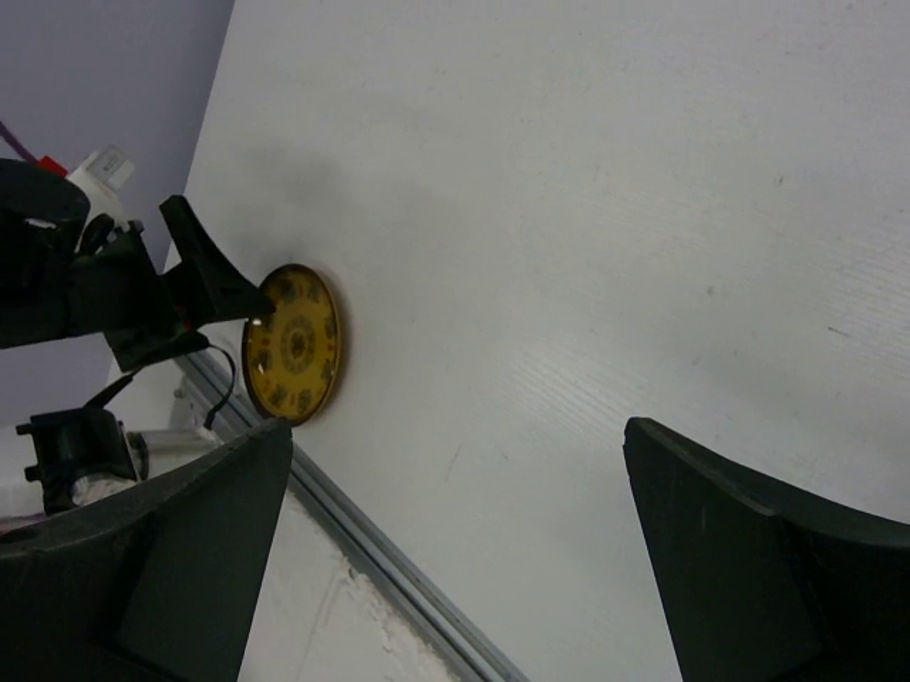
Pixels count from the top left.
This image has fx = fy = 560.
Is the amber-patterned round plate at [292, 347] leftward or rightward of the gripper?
Left, I think.
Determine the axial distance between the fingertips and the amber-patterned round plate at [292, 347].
About 26.6 cm, forward only.
